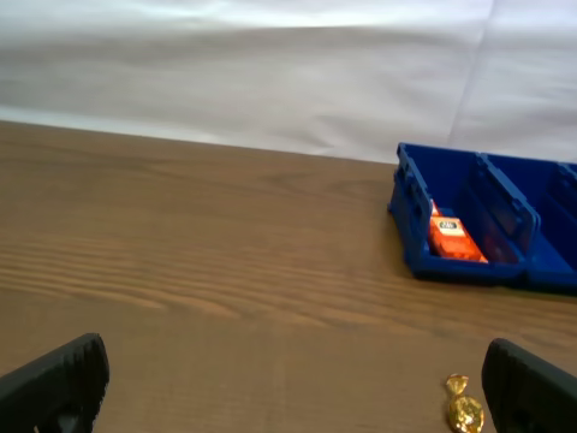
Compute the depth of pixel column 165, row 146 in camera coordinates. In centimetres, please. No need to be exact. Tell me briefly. Somewhere near 59 centimetres.
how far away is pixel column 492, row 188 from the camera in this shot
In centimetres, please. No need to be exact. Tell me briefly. About 41 centimetres.
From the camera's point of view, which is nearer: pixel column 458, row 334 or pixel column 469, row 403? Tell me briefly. Pixel column 469, row 403 sits closer.
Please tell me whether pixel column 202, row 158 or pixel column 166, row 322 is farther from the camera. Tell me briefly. That would be pixel column 202, row 158.
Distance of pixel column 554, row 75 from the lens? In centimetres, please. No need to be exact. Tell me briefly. Estimated at 52 centimetres.
